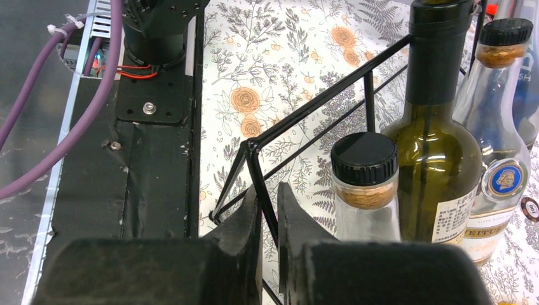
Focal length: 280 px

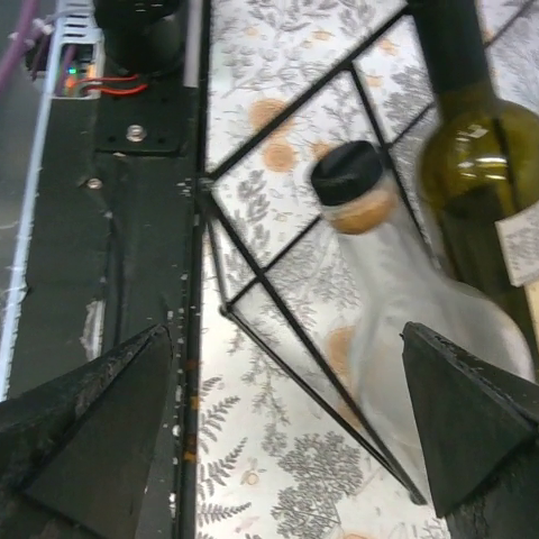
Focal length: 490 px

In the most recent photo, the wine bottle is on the right.
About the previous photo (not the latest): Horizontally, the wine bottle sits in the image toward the right.
